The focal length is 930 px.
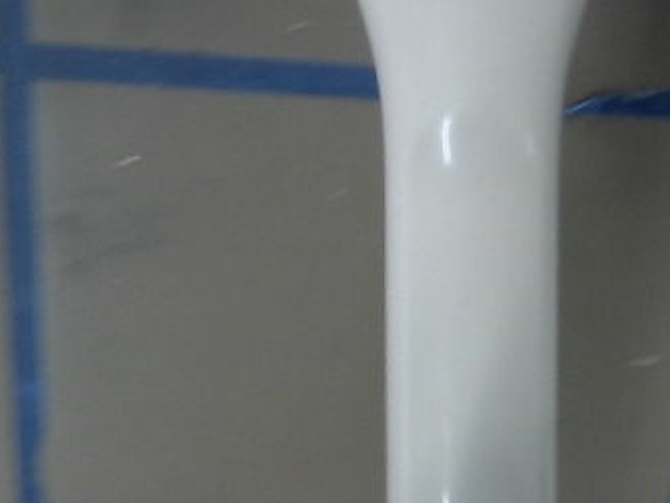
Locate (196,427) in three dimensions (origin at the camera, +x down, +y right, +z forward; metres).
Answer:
(0.060, -0.047, 0.317)

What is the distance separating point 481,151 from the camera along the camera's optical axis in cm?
11.4

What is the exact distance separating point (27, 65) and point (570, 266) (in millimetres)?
176

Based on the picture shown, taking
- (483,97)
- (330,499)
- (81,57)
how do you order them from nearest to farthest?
(483,97)
(81,57)
(330,499)

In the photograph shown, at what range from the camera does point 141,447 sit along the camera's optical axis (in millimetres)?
318

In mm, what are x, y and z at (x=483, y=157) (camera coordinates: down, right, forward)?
(-11, 18, 114)

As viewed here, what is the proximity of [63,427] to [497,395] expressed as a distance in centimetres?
23.0

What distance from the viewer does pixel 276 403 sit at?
1.037ft

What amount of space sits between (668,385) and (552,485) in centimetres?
22.4

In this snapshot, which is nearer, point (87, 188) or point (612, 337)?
point (87, 188)

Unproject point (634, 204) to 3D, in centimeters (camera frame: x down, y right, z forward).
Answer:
(-1.5, 9.7, 29.8)

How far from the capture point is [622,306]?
31.2 cm

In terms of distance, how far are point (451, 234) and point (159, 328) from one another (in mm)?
202

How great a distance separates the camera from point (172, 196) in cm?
28.6

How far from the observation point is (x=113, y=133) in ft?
0.91

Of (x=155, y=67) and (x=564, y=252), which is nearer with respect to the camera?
(x=155, y=67)

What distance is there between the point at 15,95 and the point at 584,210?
0.17 m

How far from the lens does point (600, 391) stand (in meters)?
0.32

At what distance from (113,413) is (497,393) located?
8.72 inches

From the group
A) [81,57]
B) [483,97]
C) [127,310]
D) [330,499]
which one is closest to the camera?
[483,97]

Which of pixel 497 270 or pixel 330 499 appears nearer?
pixel 497 270

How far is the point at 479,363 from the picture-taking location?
11.5 cm

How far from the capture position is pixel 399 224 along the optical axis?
0.12 meters
